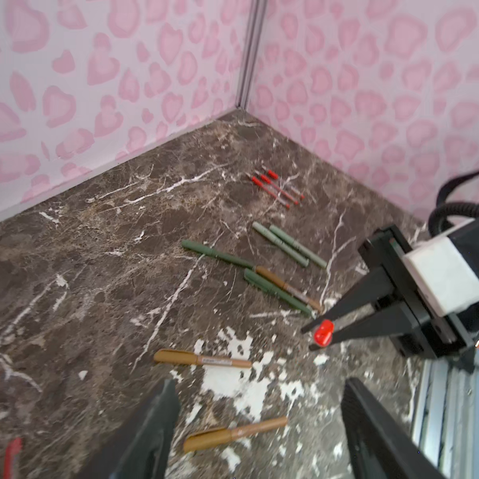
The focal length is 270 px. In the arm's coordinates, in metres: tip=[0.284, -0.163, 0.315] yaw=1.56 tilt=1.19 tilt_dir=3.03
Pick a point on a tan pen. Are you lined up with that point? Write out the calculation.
Tan pen: at (205, 440)
Where the gripper would land if lowered vertically: (196, 460)
Error right in the image ~ 0.008 m
Error up in the image ~ 0.019 m
Image right, in the arm's axes = (cos(yaw), sin(yaw)) = (cos(1.56), sin(1.56)) = (0.011, 1.000)
Image up, in the arm's axes = (-sin(yaw), cos(yaw)) = (-1.000, 0.011)
Move = error right * image right + error up * image up = 0.008 * (0.011, 1.000) + 0.019 * (-1.000, 0.011) = (-0.019, 0.008) m
Target = tip + move = (0.284, -0.163) + (-0.019, 0.008) = (0.265, -0.155) m
Distance to move = sqrt((-0.019)**2 + 0.008**2) = 0.021 m
Lined up (within 0.02 m)? 0.021 >= 0.02, so no
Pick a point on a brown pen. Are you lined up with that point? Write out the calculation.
Brown pen: at (261, 270)
Where the gripper would land if lowered vertically: (196, 460)
Error right in the image ~ 0.082 m
Error up in the image ~ 0.262 m
Image right, in the arm's axes = (cos(yaw), sin(yaw)) = (cos(1.56), sin(1.56)) = (0.011, 1.000)
Image up, in the arm's axes = (-sin(yaw), cos(yaw)) = (-1.000, 0.011)
Move = error right * image right + error up * image up = 0.082 * (0.011, 1.000) + 0.262 * (-1.000, 0.011) = (-0.261, 0.085) m
Target = tip + move = (0.284, -0.163) + (-0.261, 0.085) = (0.023, -0.078) m
Distance to move = sqrt((-0.261)**2 + 0.085**2) = 0.274 m
Lined up (within 0.02 m)? 0.274 >= 0.02, so no
